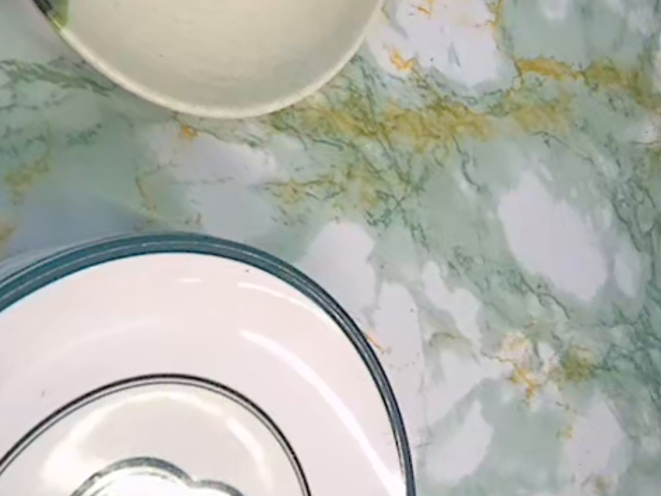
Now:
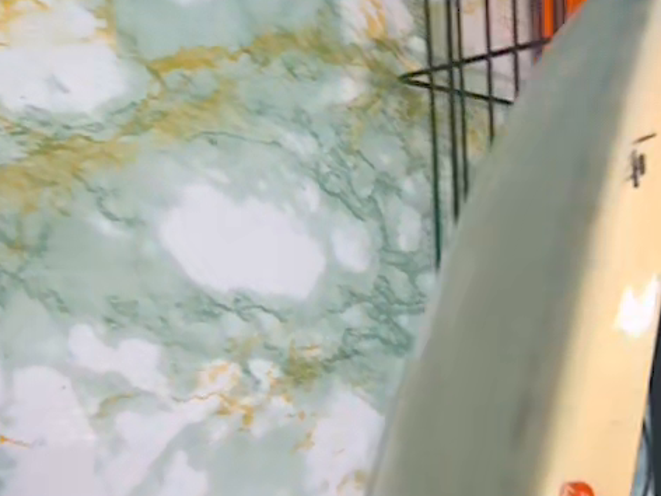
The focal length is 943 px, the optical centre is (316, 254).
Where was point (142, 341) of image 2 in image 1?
[469, 293]
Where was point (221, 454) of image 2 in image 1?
[505, 416]
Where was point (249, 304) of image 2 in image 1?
[547, 293]
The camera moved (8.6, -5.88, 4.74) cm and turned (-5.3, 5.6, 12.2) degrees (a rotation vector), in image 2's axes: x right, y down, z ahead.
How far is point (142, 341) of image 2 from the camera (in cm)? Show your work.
Match in image 1: (469, 293)
Lens distortion: small
Without the rotation = (469, 293) rotated by (5.3, -5.6, -12.2) degrees = (372, 183)
Parallax in x = 372 − 142 = 230 px
Pixels from centre = 372 − 316 = 56 px
Depth = (focal length × move right − pixels from centre × move ahead) ÷ parallax = (943 × 8.6 − 56 × 4.74) ÷ 230 = (8109.8 − 265.44) ÷ 230 = 7844.36 ÷ 230 = 34.1 cm
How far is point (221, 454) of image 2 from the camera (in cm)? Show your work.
Match in image 1: (505, 416)
Lens distortion: small, but non-square pixels can throw off triangulation
Depth ≈ 36.4 cm
